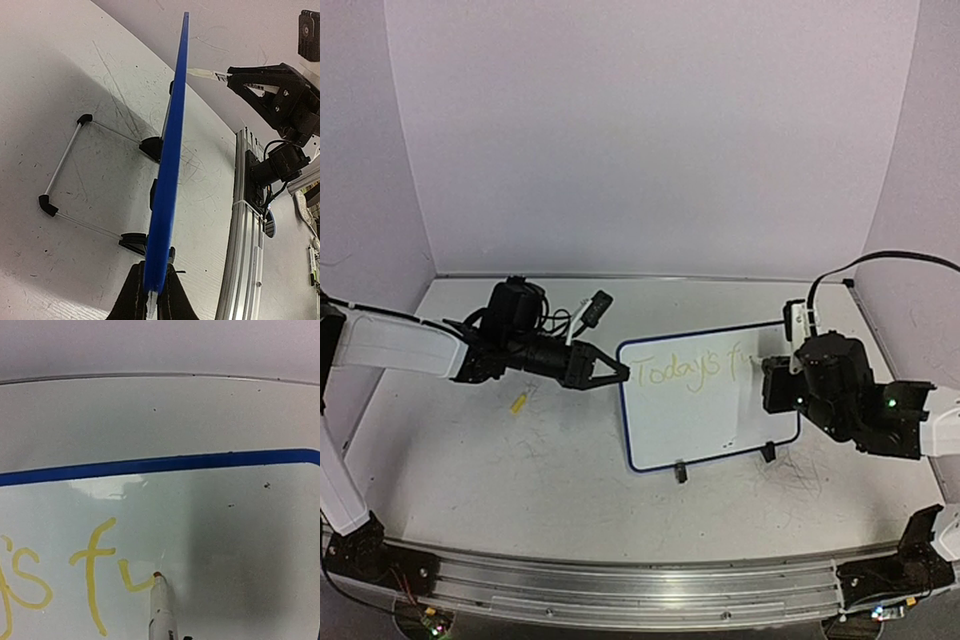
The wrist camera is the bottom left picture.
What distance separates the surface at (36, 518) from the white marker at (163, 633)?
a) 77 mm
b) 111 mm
a)
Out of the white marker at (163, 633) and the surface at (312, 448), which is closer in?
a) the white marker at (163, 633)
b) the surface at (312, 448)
a)
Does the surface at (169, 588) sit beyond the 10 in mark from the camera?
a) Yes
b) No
b)
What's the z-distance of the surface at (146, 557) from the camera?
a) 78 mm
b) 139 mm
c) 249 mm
b)
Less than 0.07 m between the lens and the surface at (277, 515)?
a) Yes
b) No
b)
